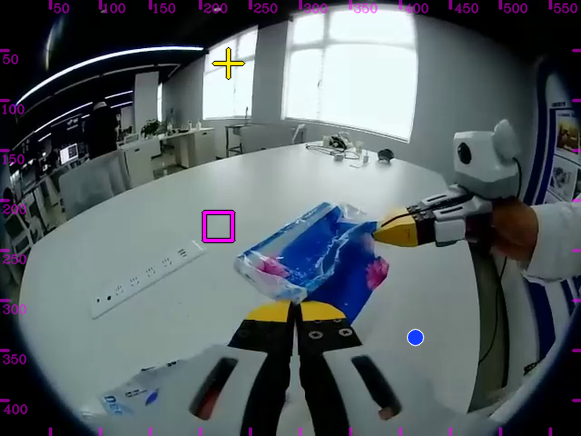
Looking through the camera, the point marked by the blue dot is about 210 mm away.
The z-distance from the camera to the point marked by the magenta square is 436 mm.
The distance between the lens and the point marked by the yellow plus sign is 2674 mm.
